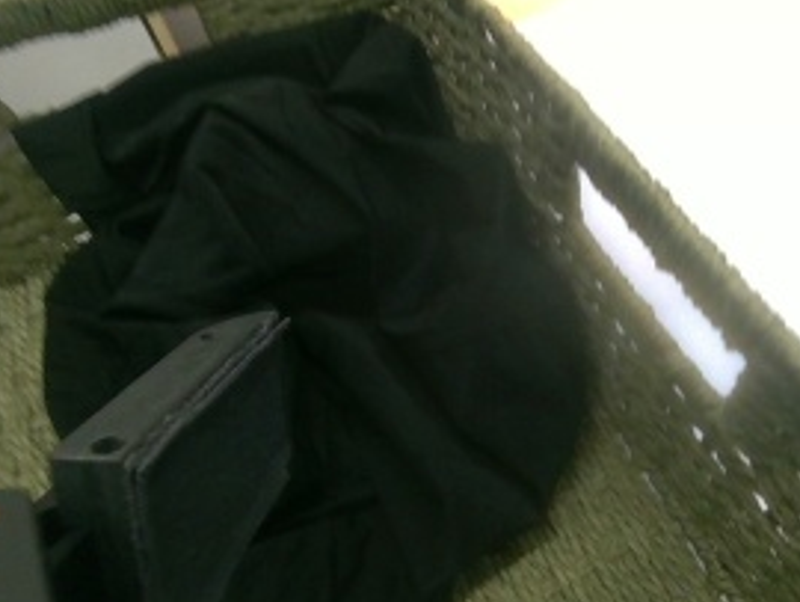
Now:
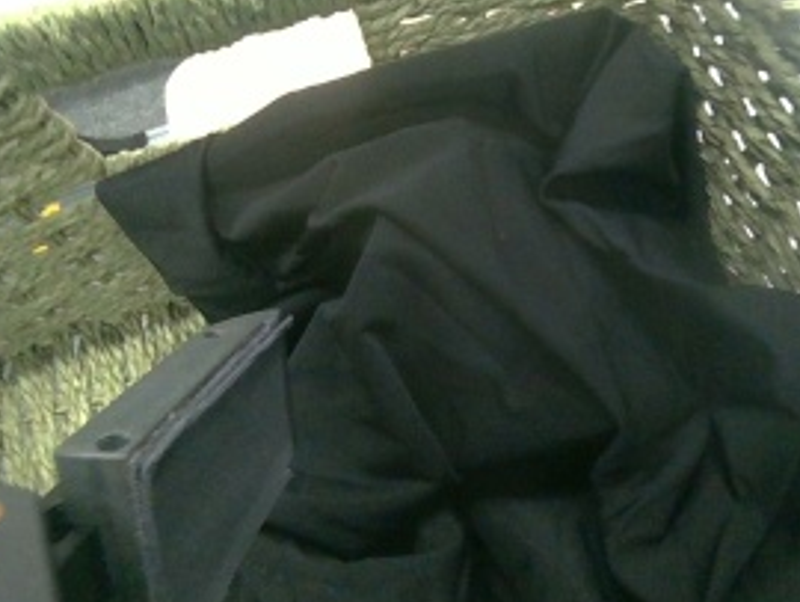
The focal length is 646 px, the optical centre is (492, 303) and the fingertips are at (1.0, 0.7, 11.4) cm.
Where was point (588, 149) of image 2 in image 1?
[352, 79]
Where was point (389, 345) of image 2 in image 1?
[223, 188]
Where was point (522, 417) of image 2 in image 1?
[310, 227]
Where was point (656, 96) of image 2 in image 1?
[398, 52]
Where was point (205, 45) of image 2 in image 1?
[93, 23]
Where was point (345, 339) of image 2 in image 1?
[191, 188]
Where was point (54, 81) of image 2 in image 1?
out of view
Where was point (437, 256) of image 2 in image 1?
[251, 134]
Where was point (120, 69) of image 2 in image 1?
[33, 38]
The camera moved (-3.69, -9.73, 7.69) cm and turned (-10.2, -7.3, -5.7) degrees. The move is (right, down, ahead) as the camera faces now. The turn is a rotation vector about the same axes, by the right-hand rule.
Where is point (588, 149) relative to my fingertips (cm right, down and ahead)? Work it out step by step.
Match in image 1: (352, 79)
Lens distortion: small
With the camera's turn undone = (352, 79) rotated by (10.2, 7.3, 5.7) degrees = (459, -64)
Shift in y = -64 - 149 = -213 px
Pixels from centre = -64 - 303 = -367 px
Depth = (focal length * move down - pixels from centre * move ahead) / shift = (646 * (-9.73) - (-367) * 7.69) / (-213) = (-6285.58 - (-2822.23)) / (-213) = -3463.35 / (-213) = 16.3 cm
Right of the camera = (x - centre x) * depth / focal length = (588 - 492) * 16.3 / 646 = 2.4 cm
Down from the camera = (y - centre y) * depth / focal length = (149 - 303) * 16.3 / 646 = -3.9 cm
Offset = (right, down, depth) - fingertips = (2.4, -3.9, 16.3) - (1.0, 0.7, 11.4) = (1.4, -4.6, 4.9) cm
Would closing now pinch that exact spot? no
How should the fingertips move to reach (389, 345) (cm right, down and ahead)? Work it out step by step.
Match in image 1: (223, 188)
Lens distortion: small
With the camera's turn undone = (223, 188) rotated by (10.2, 7.3, 5.7) degrees = (322, 49)
Shift in y = 49 - 345 = -296 px
Pixels from centre = 49 - 303 = -254 px
Depth = (focal length * move down - pixels from centre * move ahead) / shift = (646 * (-9.73) - (-254) * 7.69) / (-296) = (-6285.58 - (-1953.26)) / (-296) = -4332.32 / (-296) = 14.6 cm
Right of the camera = (x - centre x) * depth / focal length = (389 - 492) * 14.6 / 646 = -2.3 cm
Down from the camera = (y - centre y) * depth / focal length = (345 - 303) * 14.6 / 646 = 0.9 cm
Offset = (right, down, depth) - fingertips = (-2.3, 0.9, 14.6) - (1.0, 0.7, 11.4) = (-3.3, 0.2, 3.2) cm
Would closing now pinch that exact spot? no
